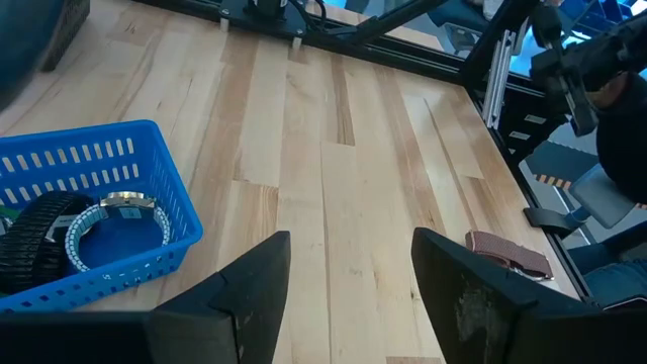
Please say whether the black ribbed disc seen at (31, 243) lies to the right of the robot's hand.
No.
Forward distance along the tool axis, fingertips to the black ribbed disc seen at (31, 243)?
6.7 centimeters.
